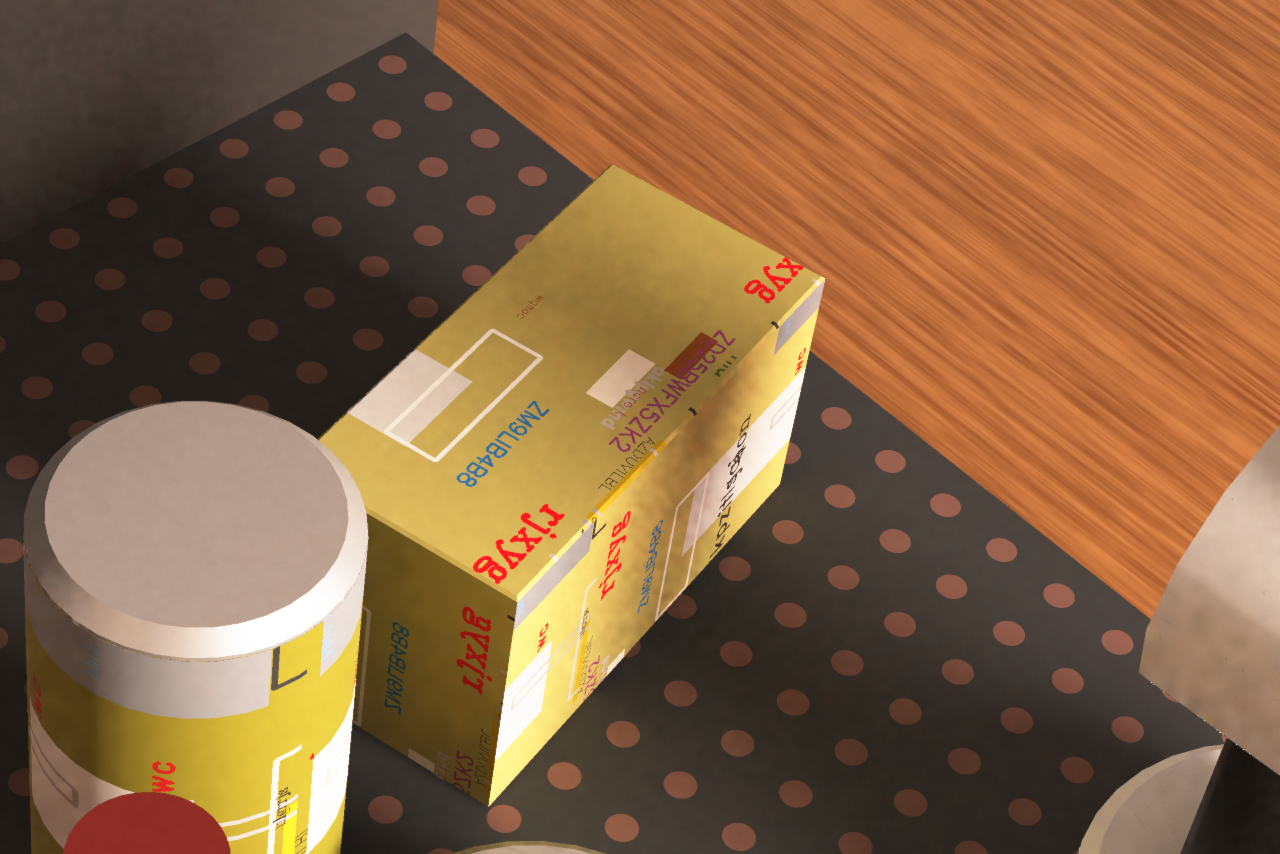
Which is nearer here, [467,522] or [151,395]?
[467,522]

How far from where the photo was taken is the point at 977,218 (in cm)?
198.2

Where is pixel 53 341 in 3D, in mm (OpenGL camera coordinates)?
(-147, 21, -833)

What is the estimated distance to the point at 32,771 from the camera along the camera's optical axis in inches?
26.81

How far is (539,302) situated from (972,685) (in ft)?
0.460

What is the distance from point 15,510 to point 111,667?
0.580ft

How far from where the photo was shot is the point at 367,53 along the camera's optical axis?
0.921 meters

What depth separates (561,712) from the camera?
76.2 centimetres

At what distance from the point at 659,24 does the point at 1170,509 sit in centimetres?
47.0

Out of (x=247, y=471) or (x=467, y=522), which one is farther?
(x=467, y=522)

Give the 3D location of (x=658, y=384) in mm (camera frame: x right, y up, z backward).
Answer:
(4, 10, -744)

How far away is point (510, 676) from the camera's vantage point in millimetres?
717

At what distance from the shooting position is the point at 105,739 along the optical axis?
25.30 inches

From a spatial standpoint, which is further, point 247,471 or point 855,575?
point 855,575

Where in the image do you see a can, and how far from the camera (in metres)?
(194, 624), 0.620 metres

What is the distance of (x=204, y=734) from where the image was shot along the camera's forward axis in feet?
2.089

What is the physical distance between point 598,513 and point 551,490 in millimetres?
12

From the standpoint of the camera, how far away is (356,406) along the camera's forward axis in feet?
2.391
